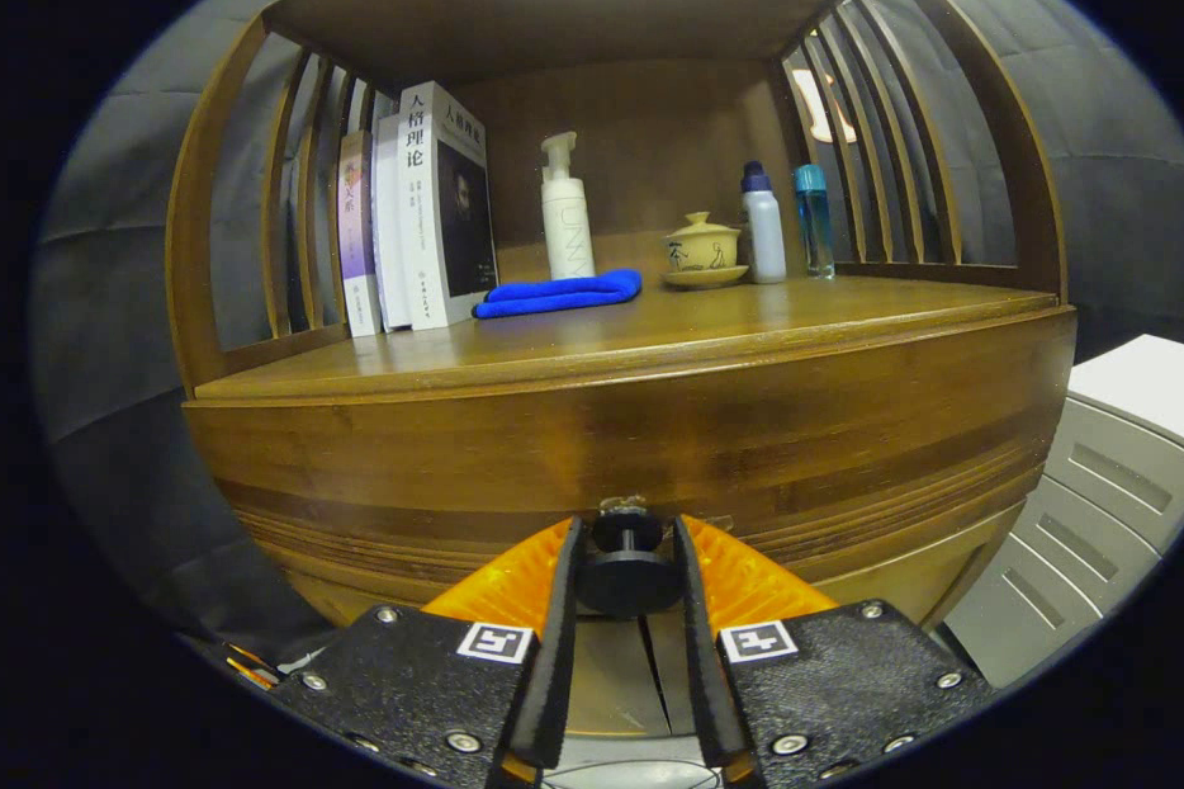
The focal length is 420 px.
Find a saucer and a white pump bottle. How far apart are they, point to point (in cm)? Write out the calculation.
Saucer: pixel (709, 277), depth ≈ 37.0 cm
White pump bottle: pixel (568, 232), depth ≈ 37.5 cm
Offset in the image plane ≈ 14.0 cm
Depth offset = 37.5 - 37.0 = 0.5 cm
Distance = √(offset in the image plane² + depth offset²) = √(14.0² + 0.5²) = 14.0 cm
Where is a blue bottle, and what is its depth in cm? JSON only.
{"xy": [810, 175], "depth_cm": 36.9}
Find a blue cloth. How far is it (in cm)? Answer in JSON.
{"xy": [517, 298], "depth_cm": 34.8}
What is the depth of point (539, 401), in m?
0.14
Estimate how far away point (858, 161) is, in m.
0.35
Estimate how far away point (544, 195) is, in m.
0.38
